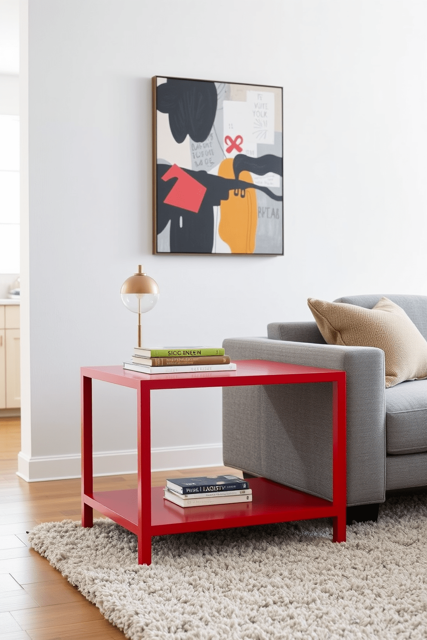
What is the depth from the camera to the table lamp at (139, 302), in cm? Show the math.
Opposite edges: (141, 265), (138, 346)
Physical size across the line of sight ≈ 27.5 cm
Apparent size = √((141 − 138)² + (346 − 265)²) = 81 px
Focal length ≈ 740 px
Distance from the camera = focal length × physical size ÷ apparent size = 740 × 27.5 ÷ 81 = 251.2 cm
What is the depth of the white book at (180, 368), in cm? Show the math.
Opposite edges: (122, 367), (236, 368)
Physical size across the line of sight ≈ 34.9 cm
Apparent size = √((236 − 122)² + (368 − 367)²) = 114 px
Distance from the camera = focal length × physical size ÷ apparent size = 740 × 34.9 ÷ 114 = 226.5 cm
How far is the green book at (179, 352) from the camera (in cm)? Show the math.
Opposite edges: (133, 352), (224, 350)
Physical size across the line of sight ≈ 28.1 cm
Apparent size = √((224 − 133)² + (352 − 350)²) = 91 px
Distance from the camera = focal length × physical size ÷ apparent size = 740 × 28.1 ÷ 91 = 228.5 cm
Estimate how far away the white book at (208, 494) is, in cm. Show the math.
Opposite edges: (164, 491), (251, 493)
Physical size across the line of sight ≈ 27.6 cm
Apparent size = √((251 − 164)² + (493 − 491)²) = 87 px
Distance from the camera = focal length × physical size ÷ apparent size = 740 × 27.6 ÷ 87 = 234.8 cm
